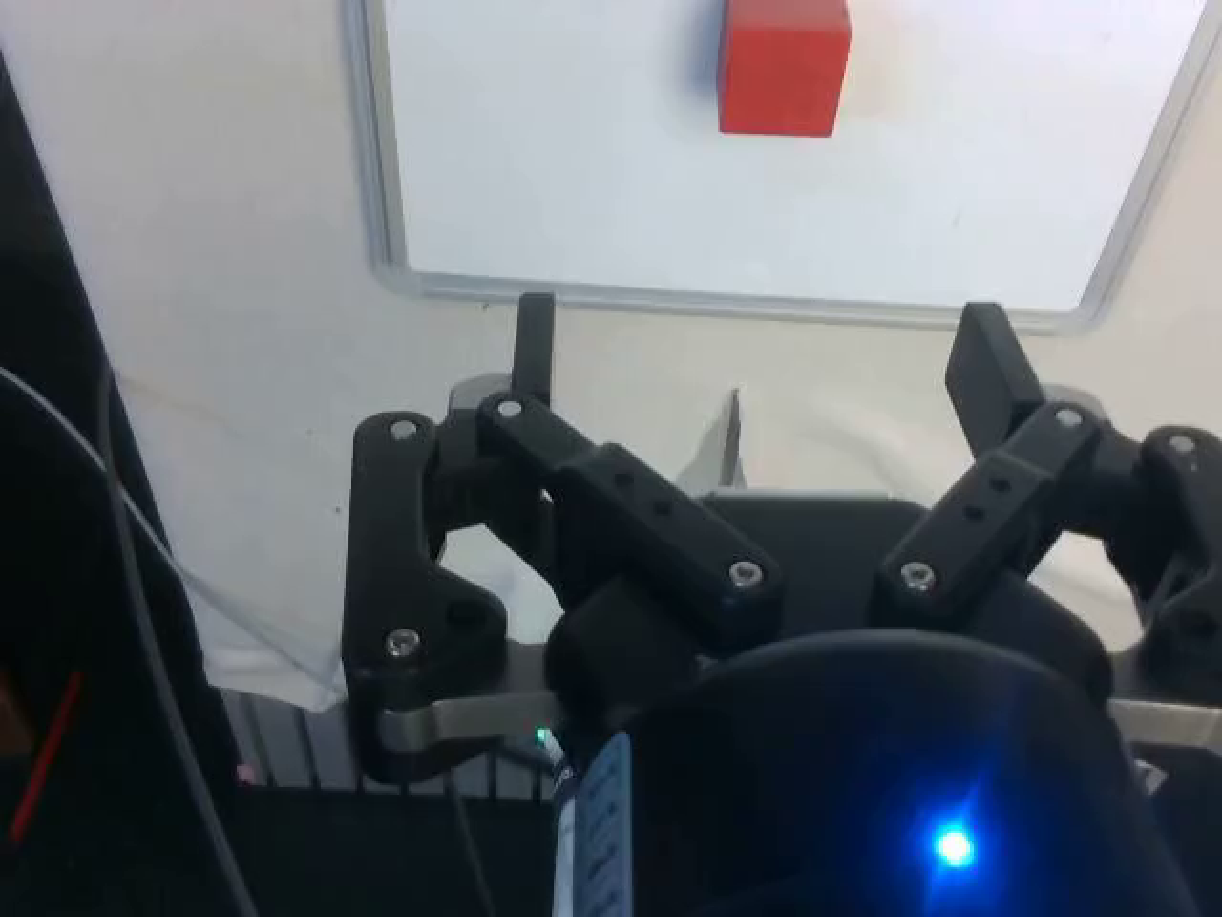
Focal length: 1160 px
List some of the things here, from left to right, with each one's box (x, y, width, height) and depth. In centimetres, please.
whiteboard: [369, 0, 849, 325], 56.6 cm
red block: [718, 0, 134, 138], 47.8 cm

